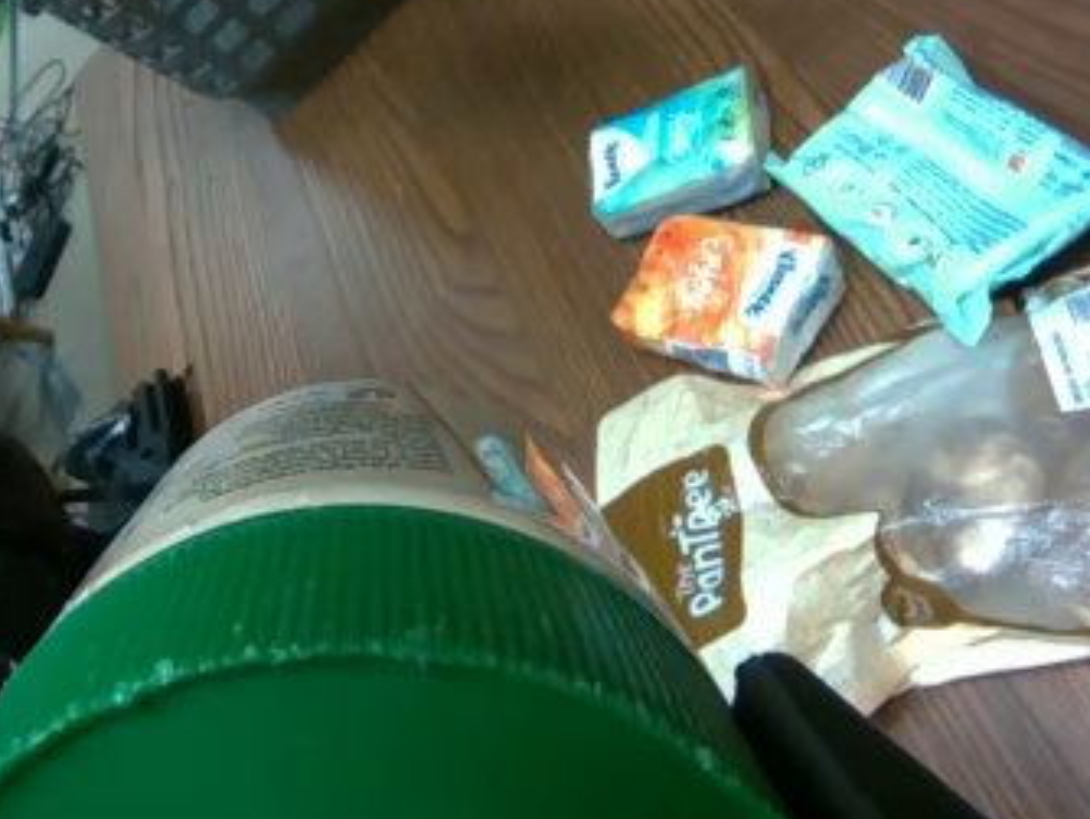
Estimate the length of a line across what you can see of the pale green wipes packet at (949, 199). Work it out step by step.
Physical size ≈ 6.7 cm
Endpoints: (889, 269), (1026, 112)
Size in the image = √((1026 - 889)² + (269 - 112)²) = 208 px
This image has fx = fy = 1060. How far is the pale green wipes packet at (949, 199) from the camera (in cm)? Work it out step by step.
Distance from the camera = focal length × physical size / size in the image = 1060 × 6.7 / 208 = 34.1 cm
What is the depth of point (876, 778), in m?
0.083
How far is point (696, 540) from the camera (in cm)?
36.2
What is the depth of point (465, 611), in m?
0.070
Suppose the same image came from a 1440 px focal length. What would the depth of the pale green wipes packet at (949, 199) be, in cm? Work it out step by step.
Distance from the camera = focal length × physical size / size in the image = 1440 × 6.7 / 208 = 46.4 cm
